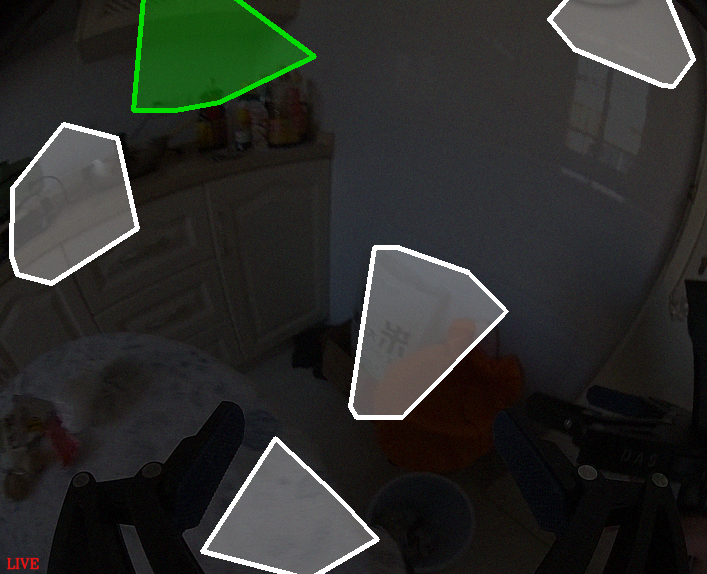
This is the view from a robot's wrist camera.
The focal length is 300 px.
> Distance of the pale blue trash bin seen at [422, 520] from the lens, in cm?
About 62.2 centimeters.
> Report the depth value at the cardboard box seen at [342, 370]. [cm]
About 97.5 centimeters.
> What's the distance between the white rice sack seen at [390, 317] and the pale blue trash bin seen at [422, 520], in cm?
About 56.8 centimeters.
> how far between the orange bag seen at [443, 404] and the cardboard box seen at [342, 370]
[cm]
About 41.8 centimeters.
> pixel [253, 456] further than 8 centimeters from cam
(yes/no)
Yes.
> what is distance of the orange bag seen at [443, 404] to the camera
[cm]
About 63.4 centimeters.
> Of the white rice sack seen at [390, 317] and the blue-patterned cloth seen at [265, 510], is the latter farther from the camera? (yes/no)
No.
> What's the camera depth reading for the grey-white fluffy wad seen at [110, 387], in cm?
About 23.3 centimeters.
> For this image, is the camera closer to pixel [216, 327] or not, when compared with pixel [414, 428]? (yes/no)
No.
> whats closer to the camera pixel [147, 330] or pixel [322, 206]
Pixel [147, 330].
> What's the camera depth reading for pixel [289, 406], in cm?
About 99.7 centimeters.
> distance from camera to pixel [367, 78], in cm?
About 67.8 centimeters.
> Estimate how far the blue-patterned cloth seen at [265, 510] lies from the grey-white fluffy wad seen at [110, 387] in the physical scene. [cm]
About 21.6 centimeters.
